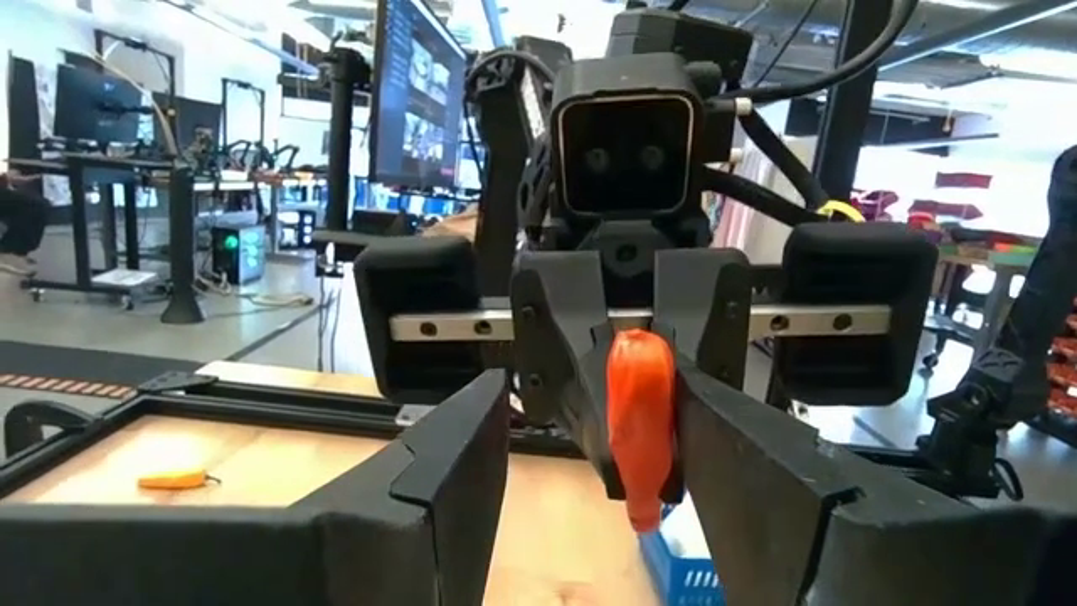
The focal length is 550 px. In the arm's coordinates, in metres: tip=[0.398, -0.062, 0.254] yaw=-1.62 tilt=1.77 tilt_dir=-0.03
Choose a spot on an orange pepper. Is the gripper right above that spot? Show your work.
Orange pepper: at (641, 364)
Going straight down, the gripper lands at: (593, 403)
Gap right in the image ~ 0.007 m
Gap up in the image ~ -0.009 m, ignoring height (the point only appears above the landing spot because of the viewpoint)
Image right, in the arm's axes = (cos(yaw), sin(yaw)) = (cos(-1.62), sin(-1.62)) = (-0.049, -0.999)
Image up, in the arm's axes = (-sin(yaw), cos(yaw)) = (0.999, -0.049)
Move = gap right * image right + gap up * image up = 0.007 * (-0.049, -0.999) + (-0.009) * (0.999, -0.049) = (-0.009, -0.007) m
Goal = tip + move = (0.398, -0.062) + (-0.009, -0.007) = (0.389, -0.069) m
Length of the move = sqrt((-0.009)**2 + (-0.007)**2) = 0.011 m
Lined up (within 0.02 m)? 0.011 < 0.02, so yes
